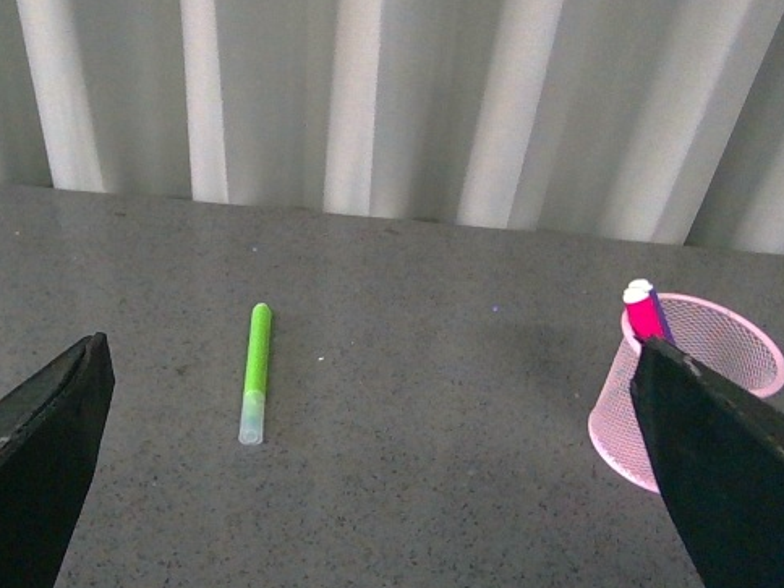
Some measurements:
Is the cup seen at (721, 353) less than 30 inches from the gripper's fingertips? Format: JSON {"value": true}
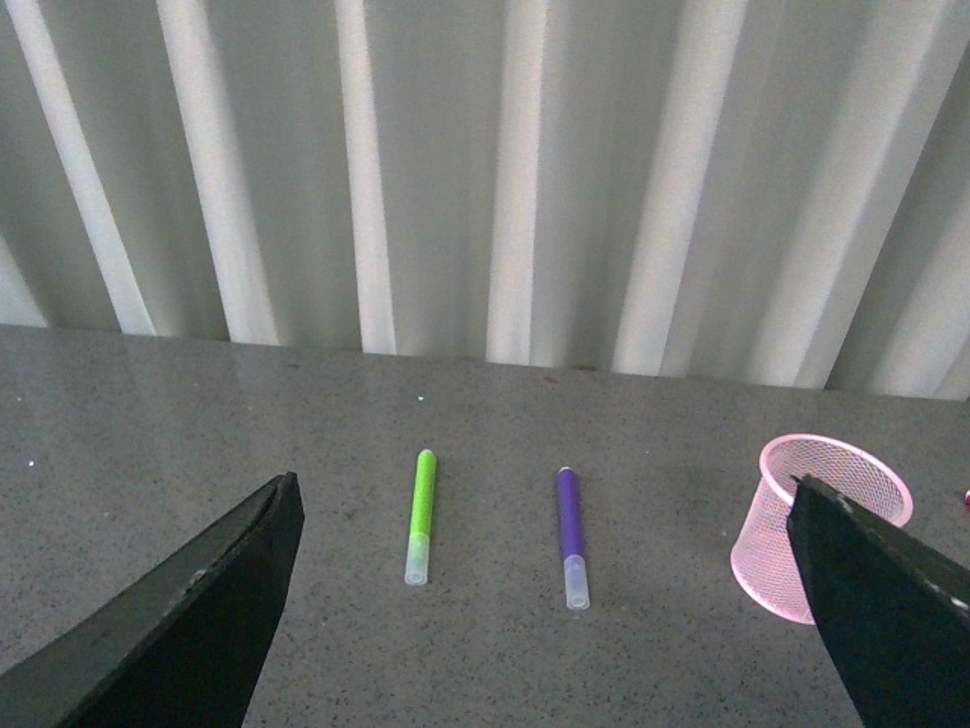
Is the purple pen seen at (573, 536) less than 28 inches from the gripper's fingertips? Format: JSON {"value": true}
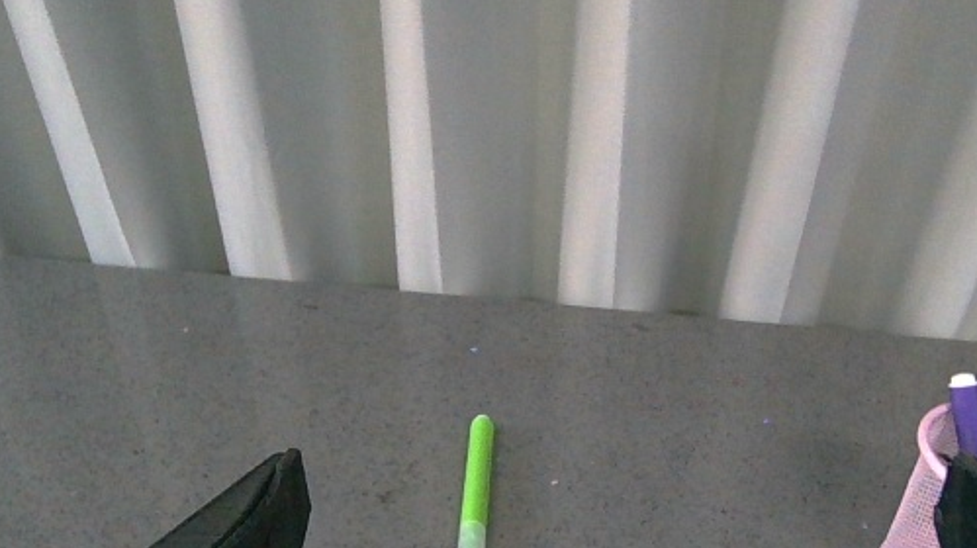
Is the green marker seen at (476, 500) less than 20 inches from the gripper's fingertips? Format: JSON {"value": true}
